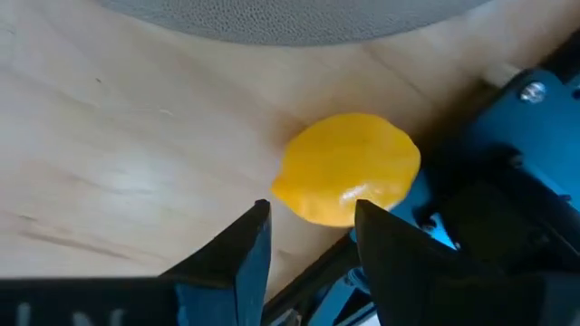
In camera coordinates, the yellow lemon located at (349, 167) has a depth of 129 millimeters.
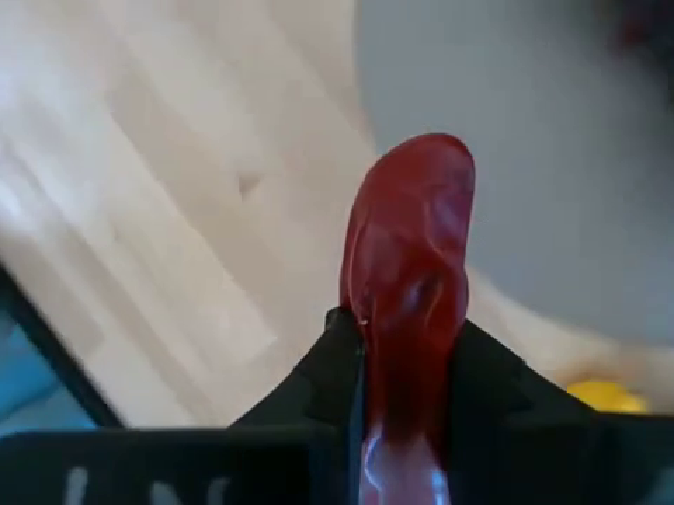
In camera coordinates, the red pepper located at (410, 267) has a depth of 83 millimeters.
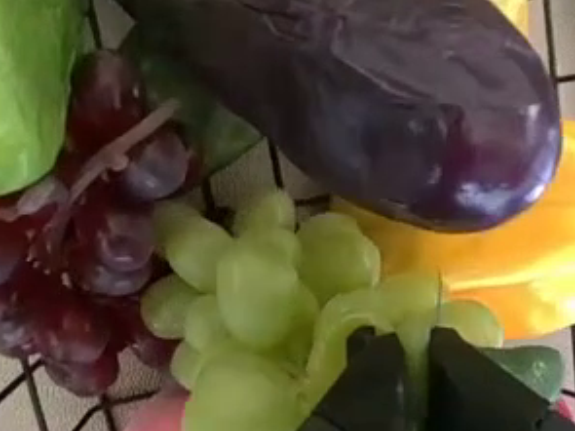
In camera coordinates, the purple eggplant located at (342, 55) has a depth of 115 millimeters.
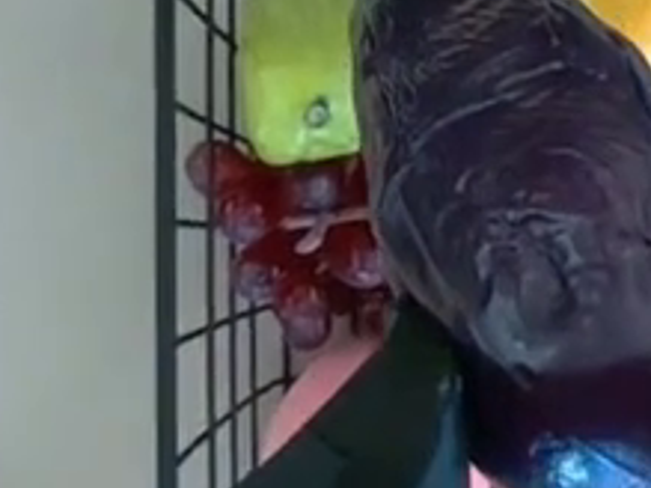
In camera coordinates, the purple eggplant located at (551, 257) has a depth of 92 millimeters.
